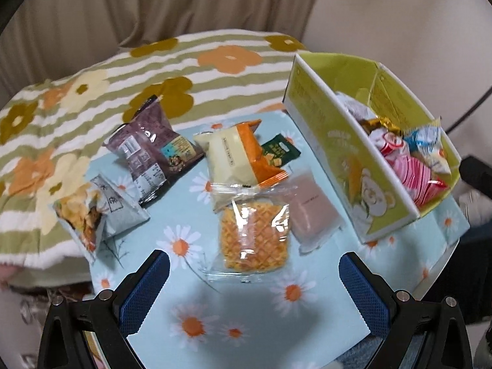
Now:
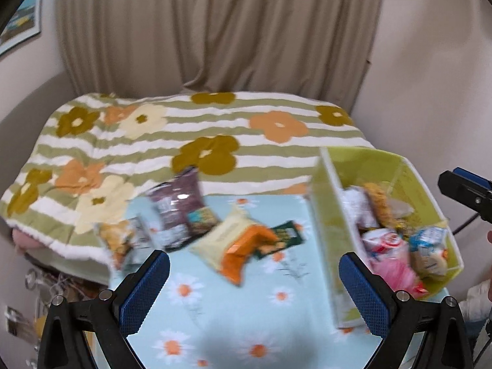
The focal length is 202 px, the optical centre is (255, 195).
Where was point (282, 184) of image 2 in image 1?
[248, 112]
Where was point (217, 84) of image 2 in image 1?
[155, 35]
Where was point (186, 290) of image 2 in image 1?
[183, 247]
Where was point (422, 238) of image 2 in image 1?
[418, 138]
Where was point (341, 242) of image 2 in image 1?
[351, 141]
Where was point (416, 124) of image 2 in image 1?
[376, 44]
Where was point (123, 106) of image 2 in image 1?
[60, 86]
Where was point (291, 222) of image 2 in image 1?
[280, 136]
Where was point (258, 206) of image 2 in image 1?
hidden
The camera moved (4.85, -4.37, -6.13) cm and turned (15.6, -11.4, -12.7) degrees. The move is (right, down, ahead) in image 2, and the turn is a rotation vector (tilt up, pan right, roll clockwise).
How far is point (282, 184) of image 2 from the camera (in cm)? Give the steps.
In image 1: (248, 112)
Lens distortion: too large to triangulate
Estimated depth ≈ 71.0 cm
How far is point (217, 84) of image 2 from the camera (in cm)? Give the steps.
In image 1: (155, 35)
Lens distortion: too large to triangulate
Estimated depth ≈ 118.8 cm
